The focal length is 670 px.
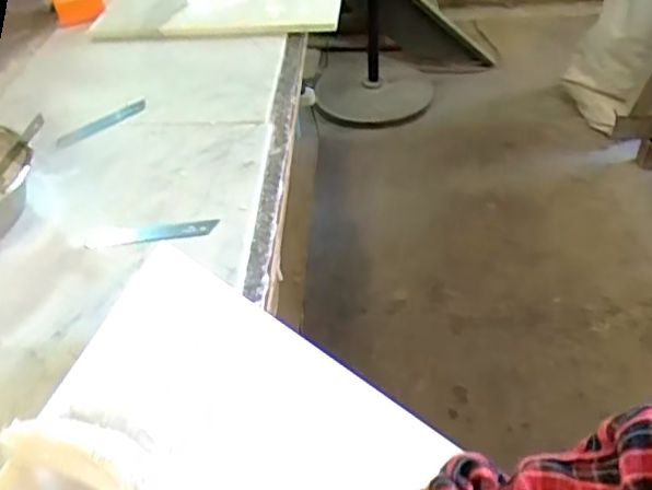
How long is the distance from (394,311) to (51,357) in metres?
1.19

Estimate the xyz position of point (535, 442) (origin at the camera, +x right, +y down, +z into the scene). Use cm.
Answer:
(40.9, 38.5, 129.8)

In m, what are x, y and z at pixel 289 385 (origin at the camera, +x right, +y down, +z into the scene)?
(-0.027, 0.105, 0.495)

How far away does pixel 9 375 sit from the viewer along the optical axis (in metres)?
0.44

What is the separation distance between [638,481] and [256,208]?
1.252ft

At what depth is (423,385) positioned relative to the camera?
1.35 m

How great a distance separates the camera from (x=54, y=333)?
1.528ft

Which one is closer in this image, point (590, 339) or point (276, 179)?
point (276, 179)

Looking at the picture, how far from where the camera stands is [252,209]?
56.8 centimetres

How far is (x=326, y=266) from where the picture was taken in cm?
168.6

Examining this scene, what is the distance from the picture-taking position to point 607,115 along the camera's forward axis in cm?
206.2

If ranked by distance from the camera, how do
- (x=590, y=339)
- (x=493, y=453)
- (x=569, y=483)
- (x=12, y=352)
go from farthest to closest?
1. (x=590, y=339)
2. (x=493, y=453)
3. (x=12, y=352)
4. (x=569, y=483)

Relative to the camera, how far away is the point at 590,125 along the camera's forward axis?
2.08 metres

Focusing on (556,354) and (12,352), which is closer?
(12,352)

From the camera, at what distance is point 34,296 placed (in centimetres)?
48.1

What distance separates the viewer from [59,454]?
0.960 feet

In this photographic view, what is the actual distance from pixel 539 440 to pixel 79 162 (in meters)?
1.04

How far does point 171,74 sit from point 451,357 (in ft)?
3.12

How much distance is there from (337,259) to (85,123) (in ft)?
3.48

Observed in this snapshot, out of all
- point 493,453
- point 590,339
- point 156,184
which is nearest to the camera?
point 156,184

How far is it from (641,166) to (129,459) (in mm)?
1860

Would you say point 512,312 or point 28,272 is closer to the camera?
point 28,272

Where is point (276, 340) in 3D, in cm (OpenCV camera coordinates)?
(-3.6, 7.0, 48.7)
